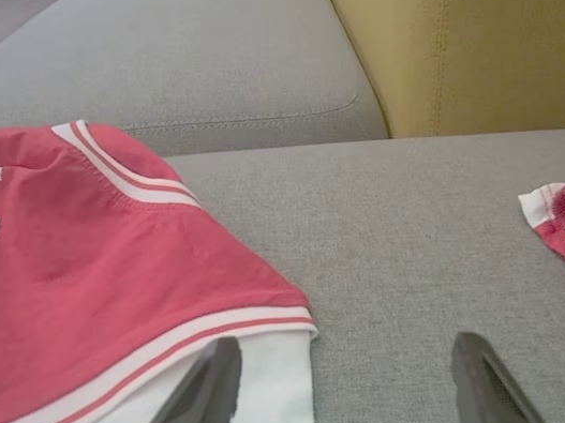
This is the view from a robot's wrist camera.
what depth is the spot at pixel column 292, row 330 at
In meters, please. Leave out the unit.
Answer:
0.219
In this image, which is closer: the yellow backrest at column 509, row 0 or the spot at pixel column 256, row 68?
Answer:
yellow backrest at column 509, row 0
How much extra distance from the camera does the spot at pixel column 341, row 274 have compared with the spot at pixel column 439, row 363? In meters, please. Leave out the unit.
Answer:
0.054
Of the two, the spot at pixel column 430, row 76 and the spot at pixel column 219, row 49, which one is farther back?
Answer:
spot at pixel column 219, row 49
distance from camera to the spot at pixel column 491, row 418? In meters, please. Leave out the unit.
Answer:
0.076
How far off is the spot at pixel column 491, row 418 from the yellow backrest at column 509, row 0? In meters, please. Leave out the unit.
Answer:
0.476
